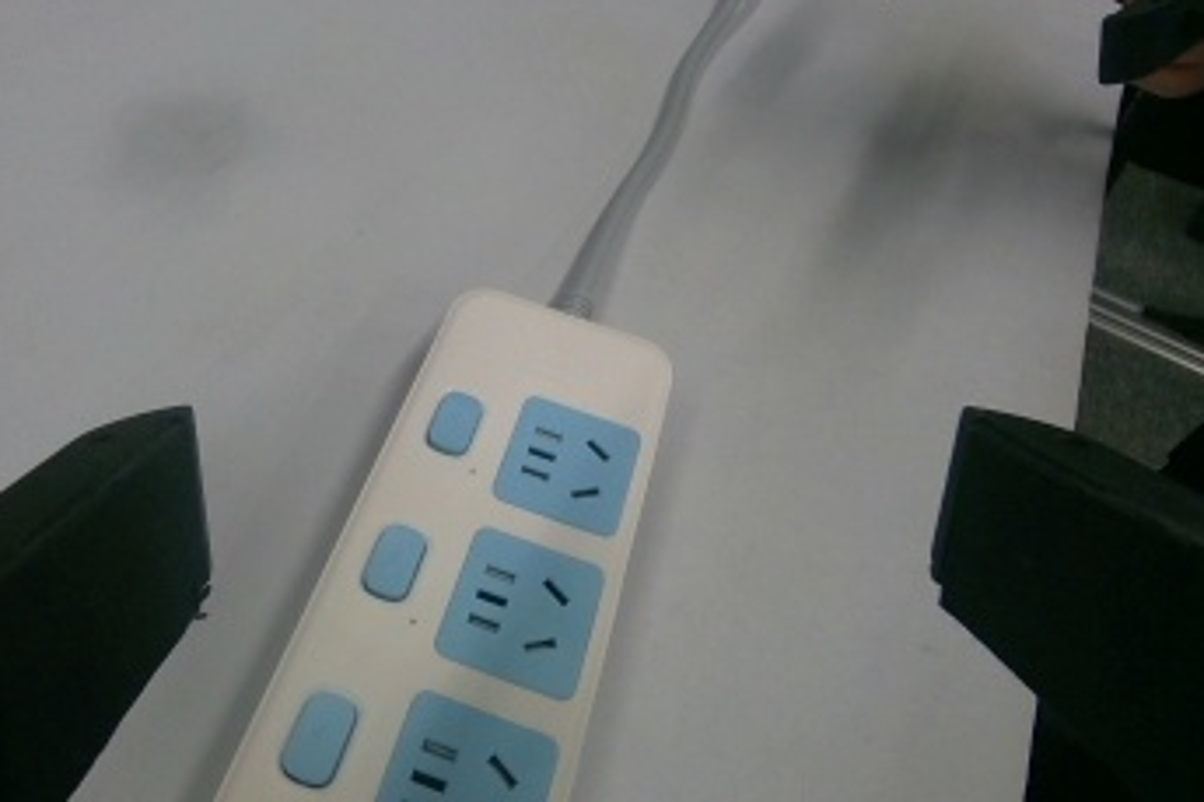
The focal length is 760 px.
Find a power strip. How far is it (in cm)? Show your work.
Location: (432, 691)
Edge pixels: (341, 539), (610, 629)
Size in pixels = sqrt((610 - 341)^2 + (629 - 539)^2) = 284 px
Physical size: about 7.0 cm
Distance from the camera = focal length * physical size / size in pixels = 760 * 7.0 / 284 = 18.7 cm
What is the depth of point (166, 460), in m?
0.08
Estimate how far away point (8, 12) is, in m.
0.33
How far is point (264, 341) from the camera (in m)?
0.25
